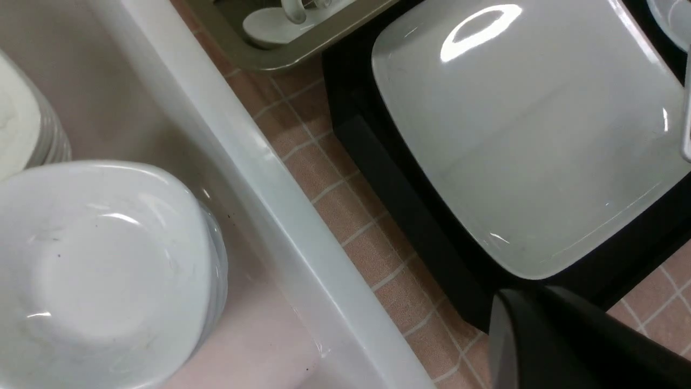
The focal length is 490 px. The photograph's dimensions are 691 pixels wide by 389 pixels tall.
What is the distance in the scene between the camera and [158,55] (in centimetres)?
22.9

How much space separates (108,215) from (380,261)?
18.7 centimetres

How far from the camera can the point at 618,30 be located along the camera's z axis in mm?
429

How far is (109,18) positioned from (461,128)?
0.853 ft

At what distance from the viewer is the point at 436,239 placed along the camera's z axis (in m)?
0.369

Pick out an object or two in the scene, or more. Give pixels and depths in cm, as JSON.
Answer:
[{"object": "dish", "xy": [672, 16], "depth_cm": 44.0}]

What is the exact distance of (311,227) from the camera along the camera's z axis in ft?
0.749

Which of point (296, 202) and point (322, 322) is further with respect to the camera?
point (322, 322)

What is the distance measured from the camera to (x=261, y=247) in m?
0.336

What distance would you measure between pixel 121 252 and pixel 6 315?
0.213ft

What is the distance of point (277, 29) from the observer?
0.345 meters

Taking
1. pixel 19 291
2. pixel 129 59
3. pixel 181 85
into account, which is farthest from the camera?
pixel 129 59

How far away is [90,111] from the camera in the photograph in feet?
1.167

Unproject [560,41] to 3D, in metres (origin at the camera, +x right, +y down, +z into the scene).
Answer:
(0.181, -0.136, 0.419)

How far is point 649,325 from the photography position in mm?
403

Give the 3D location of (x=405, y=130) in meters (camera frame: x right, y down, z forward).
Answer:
(0.046, -0.056, 0.387)

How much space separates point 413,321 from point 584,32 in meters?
0.289

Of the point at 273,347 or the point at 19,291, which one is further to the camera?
the point at 273,347
